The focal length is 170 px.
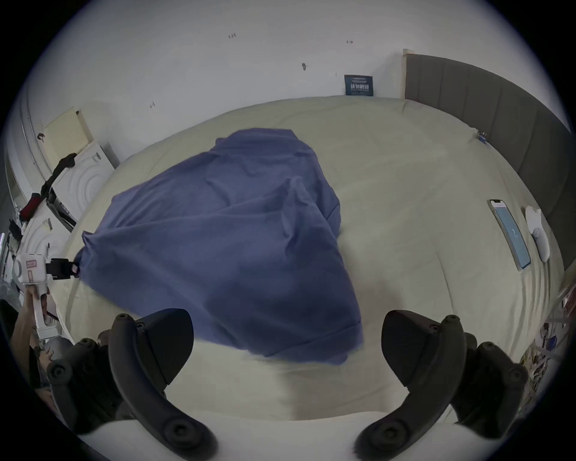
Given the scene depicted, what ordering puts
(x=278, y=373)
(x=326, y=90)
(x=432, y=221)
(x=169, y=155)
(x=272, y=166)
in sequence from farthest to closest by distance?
1. (x=326, y=90)
2. (x=169, y=155)
3. (x=272, y=166)
4. (x=432, y=221)
5. (x=278, y=373)

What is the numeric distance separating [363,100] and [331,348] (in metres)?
0.80

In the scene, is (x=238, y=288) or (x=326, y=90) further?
(x=326, y=90)

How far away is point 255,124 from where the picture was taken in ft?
1.47

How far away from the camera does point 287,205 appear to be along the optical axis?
0.671 feet

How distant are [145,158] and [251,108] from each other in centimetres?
58.6

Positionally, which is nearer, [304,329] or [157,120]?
[304,329]

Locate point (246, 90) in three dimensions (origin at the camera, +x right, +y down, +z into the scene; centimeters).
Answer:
(-23.2, -78.3, 72.0)

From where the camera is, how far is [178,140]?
1.955 feet

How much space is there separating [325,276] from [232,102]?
3.467ft

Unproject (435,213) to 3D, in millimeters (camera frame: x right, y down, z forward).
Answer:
(193, -23, 169)

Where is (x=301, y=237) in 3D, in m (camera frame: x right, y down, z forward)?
(0.014, 0.007, 0.174)

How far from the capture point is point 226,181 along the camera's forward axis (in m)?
0.27

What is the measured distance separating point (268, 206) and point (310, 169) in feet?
0.30

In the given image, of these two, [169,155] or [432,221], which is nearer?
[432,221]

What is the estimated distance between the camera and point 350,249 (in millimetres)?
164

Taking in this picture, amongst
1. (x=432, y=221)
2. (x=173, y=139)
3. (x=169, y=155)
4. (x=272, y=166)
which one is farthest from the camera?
(x=173, y=139)

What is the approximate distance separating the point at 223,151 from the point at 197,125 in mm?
692

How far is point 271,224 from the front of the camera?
0.20 metres

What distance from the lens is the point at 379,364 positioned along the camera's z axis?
9.7 cm

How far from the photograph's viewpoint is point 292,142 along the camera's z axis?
0.29m

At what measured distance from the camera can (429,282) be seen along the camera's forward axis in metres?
0.13

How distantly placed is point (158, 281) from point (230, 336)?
4.99 inches
